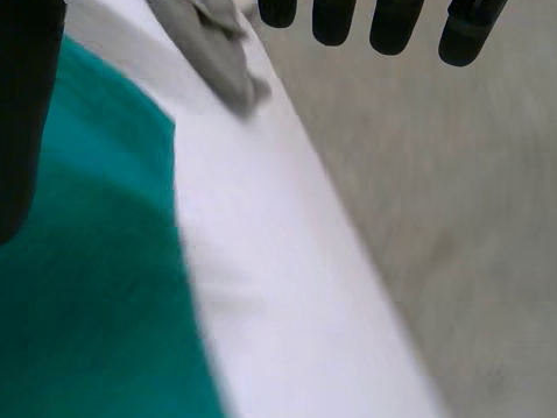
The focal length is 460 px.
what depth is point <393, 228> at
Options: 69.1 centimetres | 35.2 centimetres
69.1 centimetres
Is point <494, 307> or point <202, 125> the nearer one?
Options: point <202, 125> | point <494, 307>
point <202, 125>
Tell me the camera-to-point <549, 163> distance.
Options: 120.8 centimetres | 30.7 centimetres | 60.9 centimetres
60.9 centimetres
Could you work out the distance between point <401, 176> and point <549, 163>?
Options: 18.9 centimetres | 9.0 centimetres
18.9 centimetres
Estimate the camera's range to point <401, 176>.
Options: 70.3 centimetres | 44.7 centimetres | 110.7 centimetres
70.3 centimetres
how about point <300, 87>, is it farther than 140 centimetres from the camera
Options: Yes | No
No
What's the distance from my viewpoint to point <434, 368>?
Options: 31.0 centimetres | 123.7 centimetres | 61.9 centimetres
61.9 centimetres
